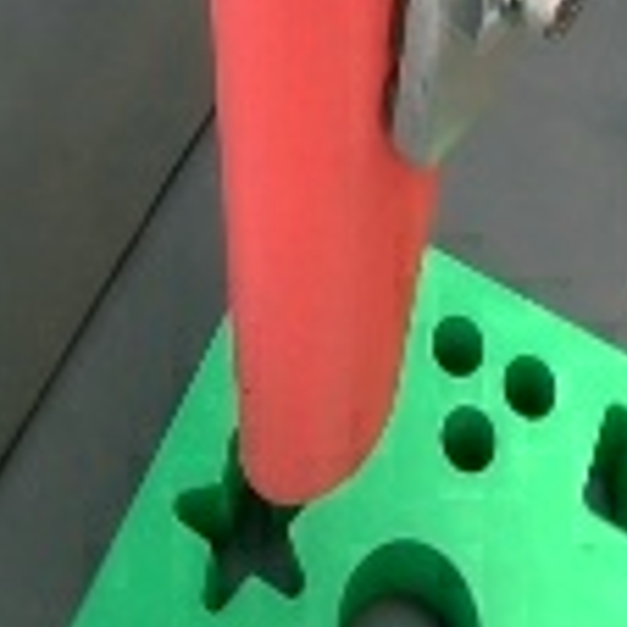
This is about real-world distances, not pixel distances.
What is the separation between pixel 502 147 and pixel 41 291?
0.809ft

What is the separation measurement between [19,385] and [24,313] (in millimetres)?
25

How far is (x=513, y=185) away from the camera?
460 millimetres

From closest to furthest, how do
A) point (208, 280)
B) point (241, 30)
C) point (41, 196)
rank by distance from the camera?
point (241, 30) → point (41, 196) → point (208, 280)

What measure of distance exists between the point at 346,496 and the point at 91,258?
16.7cm

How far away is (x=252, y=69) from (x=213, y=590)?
0.784ft

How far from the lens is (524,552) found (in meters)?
0.338

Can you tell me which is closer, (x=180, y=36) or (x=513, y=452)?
(x=513, y=452)

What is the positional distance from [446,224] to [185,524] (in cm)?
18.0

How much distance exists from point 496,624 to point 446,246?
16.2 centimetres

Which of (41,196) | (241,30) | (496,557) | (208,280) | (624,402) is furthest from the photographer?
(208,280)

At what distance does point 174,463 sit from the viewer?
0.354 m

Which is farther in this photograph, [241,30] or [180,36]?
[180,36]

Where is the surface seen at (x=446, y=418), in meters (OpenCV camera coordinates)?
(0.054, 0.031, 0.361)

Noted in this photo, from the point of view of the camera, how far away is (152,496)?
1.145 feet

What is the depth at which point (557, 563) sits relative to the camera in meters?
0.336

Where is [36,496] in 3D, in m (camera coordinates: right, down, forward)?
(-0.128, 0.063, 0.403)

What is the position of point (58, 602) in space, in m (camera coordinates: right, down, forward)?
(-0.111, 0.093, 0.385)

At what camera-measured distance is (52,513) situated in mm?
400

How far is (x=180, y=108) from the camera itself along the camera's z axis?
46.3cm

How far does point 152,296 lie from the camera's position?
1.445 feet

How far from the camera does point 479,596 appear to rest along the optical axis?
33.2 cm

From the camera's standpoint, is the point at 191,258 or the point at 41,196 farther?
the point at 191,258
